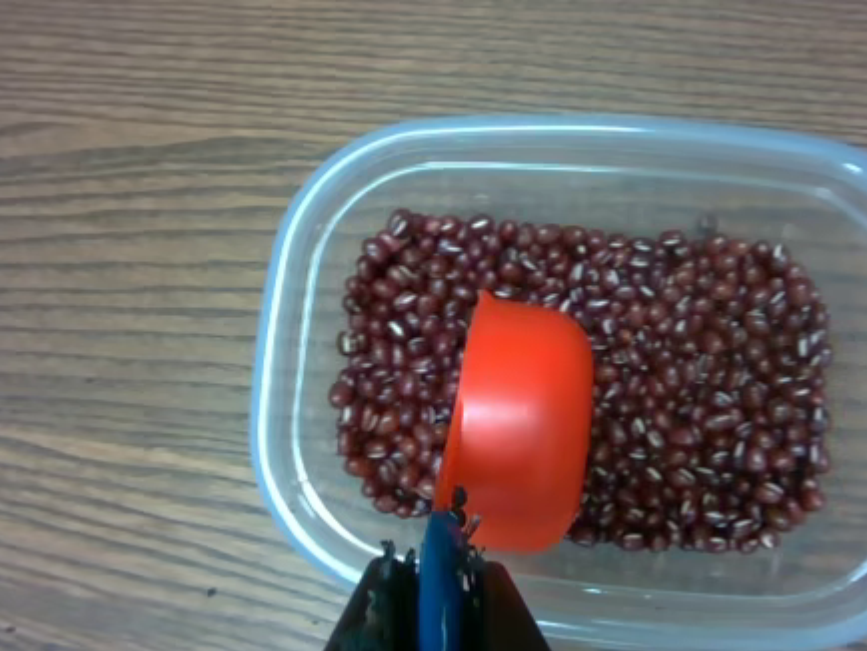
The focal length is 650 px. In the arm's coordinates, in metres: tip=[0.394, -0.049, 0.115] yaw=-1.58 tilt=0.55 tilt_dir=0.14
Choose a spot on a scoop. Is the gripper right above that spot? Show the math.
Scoop: pixel (514, 460)
Going straight down, the gripper lands at: (457, 594)
Offset right in the picture ~ 0.009 m
Offset up in the picture ~ 0.017 m
Picture right, in the arm's axes = (cos(yaw), sin(yaw)) = (cos(-1.58), sin(-1.58)) = (-0.009, -1.000)
Picture up, in the arm's axes = (-sin(yaw), cos(yaw)) = (1.000, -0.009)
Move = offset right * picture right + offset up * picture up = 0.009 * (-0.009, -1.000) + 0.017 * (1.000, -0.009) = (0.017, -0.009) m
New position = tip + move = (0.394, -0.049) + (0.017, -0.009) = (0.411, -0.058) m
Distance to move = sqrt(0.017**2 + (-0.009)**2) = 0.019 m
Lined up (within 0.02 m)? 0.019 < 0.02, so yes
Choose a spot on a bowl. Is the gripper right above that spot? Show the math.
Bowl: pixel (612, 172)
Going straight down, the gripper lands at: (457, 594)
Offset right in the picture ~ 0.032 m
Offset up in the picture ~ 0.086 m
Picture right, in the arm's axes = (cos(yaw), sin(yaw)) = (cos(-1.58), sin(-1.58)) = (-0.009, -1.000)
Picture up, in the arm's axes = (-sin(yaw), cos(yaw)) = (1.000, -0.009)
Move = offset right * picture right + offset up * picture up = 0.032 * (-0.009, -1.000) + 0.086 * (1.000, -0.009) = (0.086, -0.033) m
New position = tip + move = (0.394, -0.049) + (0.086, -0.033) = (0.480, -0.082) m
Distance to move = sqrt(0.086**2 + (-0.033)**2) = 0.092 m
Lined up (within 0.02 m)? 0.092 >= 0.02, so no
